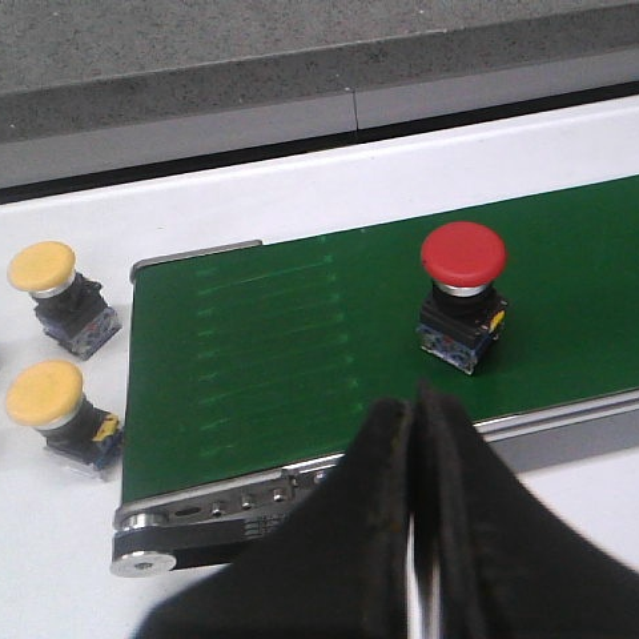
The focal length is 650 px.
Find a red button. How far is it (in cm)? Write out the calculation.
Position in the image: (462, 253)
Endpoints: (421, 254), (506, 254)
Span in the image = 506 - 421 = 85 px
Actual span ~ 3.8 cm
Depth = focal length * actual span / span in the image = 650 * 3.8 / 85 = 29.1 cm
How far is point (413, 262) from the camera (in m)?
0.387
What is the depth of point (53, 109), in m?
0.483
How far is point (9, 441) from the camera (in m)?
0.399
